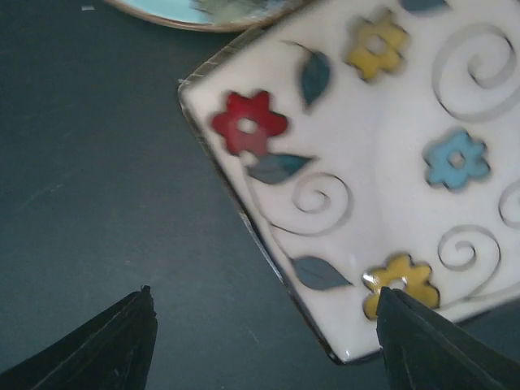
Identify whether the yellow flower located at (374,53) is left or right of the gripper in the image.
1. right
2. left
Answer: 1
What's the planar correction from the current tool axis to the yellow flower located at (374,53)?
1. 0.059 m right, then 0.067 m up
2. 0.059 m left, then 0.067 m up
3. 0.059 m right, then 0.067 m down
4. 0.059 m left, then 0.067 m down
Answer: 1
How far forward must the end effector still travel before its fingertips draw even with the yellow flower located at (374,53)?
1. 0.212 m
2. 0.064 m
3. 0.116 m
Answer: 3
